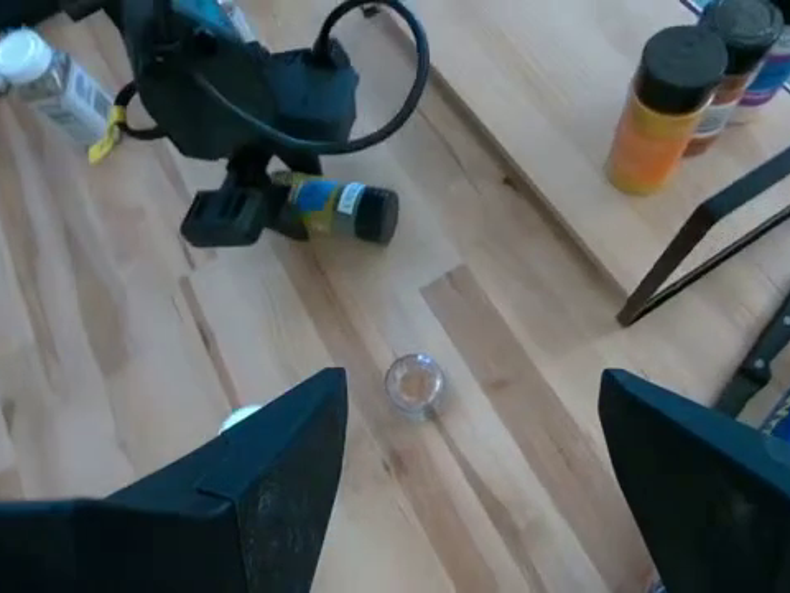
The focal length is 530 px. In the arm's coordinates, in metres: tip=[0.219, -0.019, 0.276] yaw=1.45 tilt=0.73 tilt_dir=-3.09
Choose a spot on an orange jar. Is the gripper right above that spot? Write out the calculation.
Orange jar: at (685, 51)
Spot straight below the gripper: (500, 464)
Error right in the picture ≈ 0.112 m
Error up in the picture ≈ 0.206 m
Picture right, in the arm's axes = (cos(yaw), sin(yaw)) = (cos(1.45), sin(1.45)) = (0.121, 0.993)
Picture up, in the arm's axes = (-sin(yaw), cos(yaw)) = (-0.993, 0.121)
Move = error right × picture right + error up × picture up = 0.112 × (0.121, 0.993) + 0.206 × (-0.993, 0.121) = (-0.191, 0.136) m
Target = tip + move = (0.219, -0.019) + (-0.191, 0.136) = (0.028, 0.117) m
Length of the move = √((-0.191)² + 0.136²) = 0.234 m
Lined up (within 0.02 m)? 0.234 ≥ 0.02, so no
